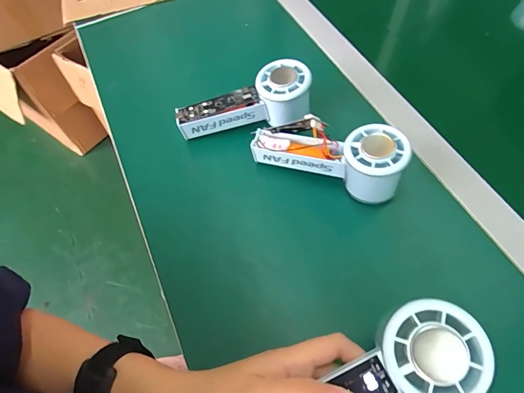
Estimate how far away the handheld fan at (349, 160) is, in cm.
35.0
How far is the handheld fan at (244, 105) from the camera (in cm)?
39.4
